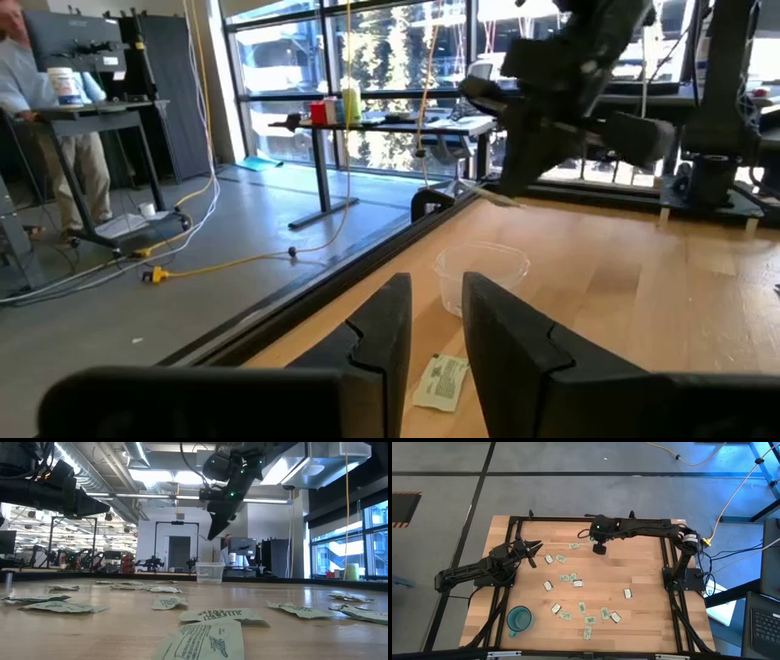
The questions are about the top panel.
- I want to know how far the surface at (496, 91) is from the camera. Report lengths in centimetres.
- 37 centimetres
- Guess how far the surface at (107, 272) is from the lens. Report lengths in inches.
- 93 inches
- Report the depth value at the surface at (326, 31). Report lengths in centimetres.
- 367 centimetres
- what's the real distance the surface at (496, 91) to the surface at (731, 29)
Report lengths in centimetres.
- 40 centimetres
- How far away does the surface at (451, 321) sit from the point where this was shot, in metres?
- 0.40 metres
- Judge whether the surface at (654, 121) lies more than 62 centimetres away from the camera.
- No
